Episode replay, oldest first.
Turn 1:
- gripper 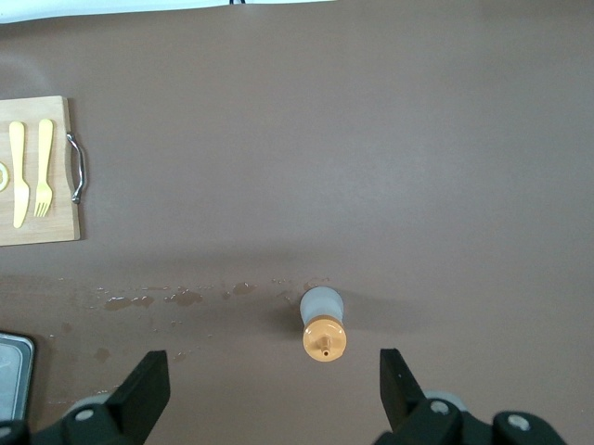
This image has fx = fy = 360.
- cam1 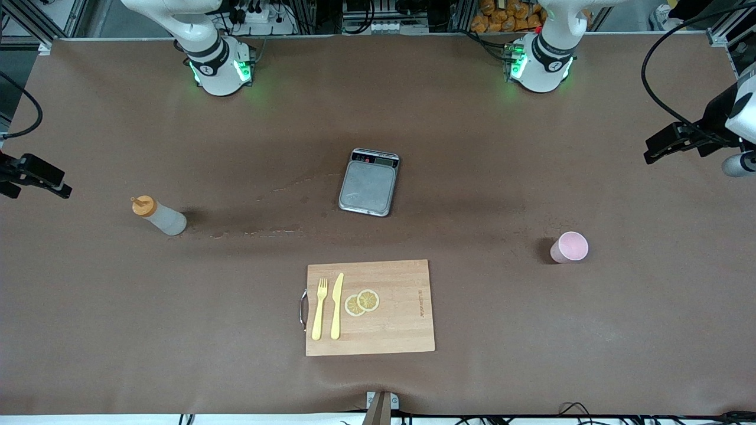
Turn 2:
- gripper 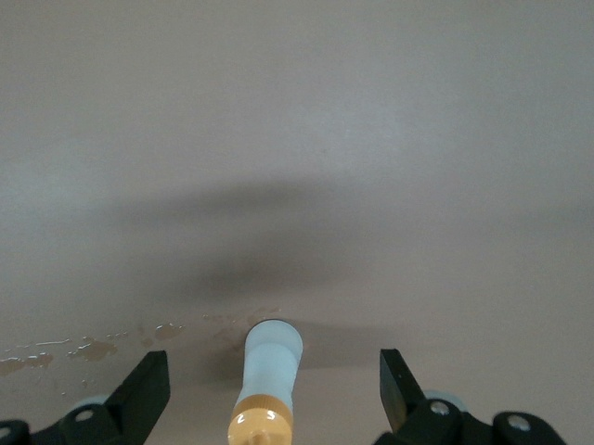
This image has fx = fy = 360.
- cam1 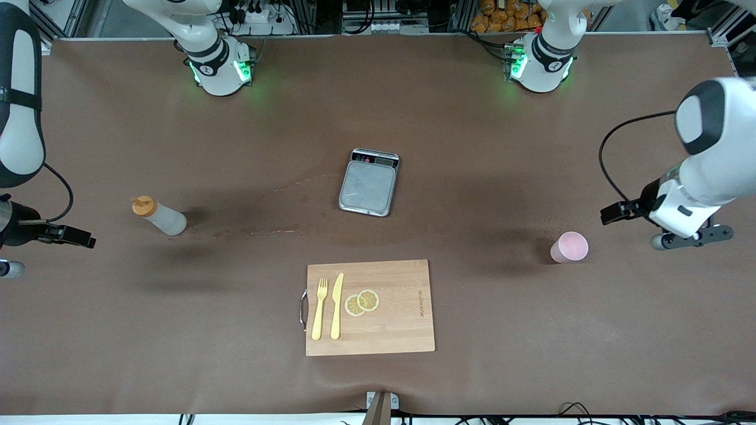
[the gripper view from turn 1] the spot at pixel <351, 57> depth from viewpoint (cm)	58
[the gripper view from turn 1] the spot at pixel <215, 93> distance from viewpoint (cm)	59
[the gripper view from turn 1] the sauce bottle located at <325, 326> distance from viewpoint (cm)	44
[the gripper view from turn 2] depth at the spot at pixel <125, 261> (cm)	43
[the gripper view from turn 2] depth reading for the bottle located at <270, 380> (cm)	33
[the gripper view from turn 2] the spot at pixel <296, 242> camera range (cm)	43
